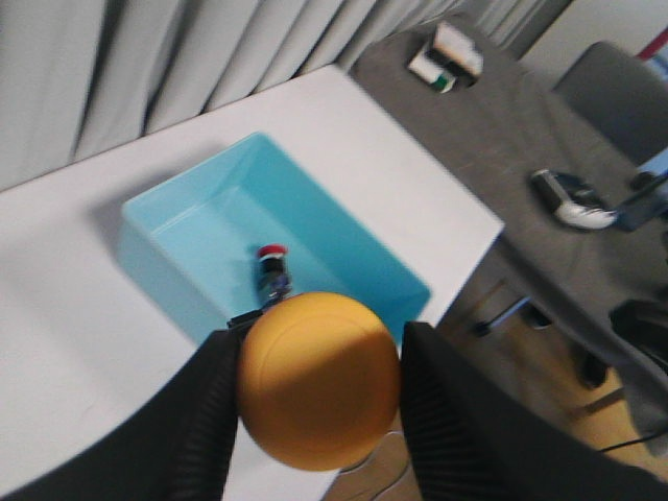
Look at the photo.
Pixel (149, 26) sits 51.3 centimeters from the camera.
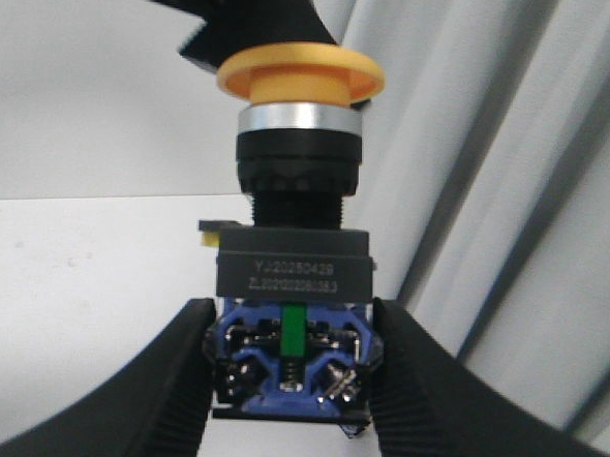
Pixel (580, 453) sits 6.3 centimeters from the camera.
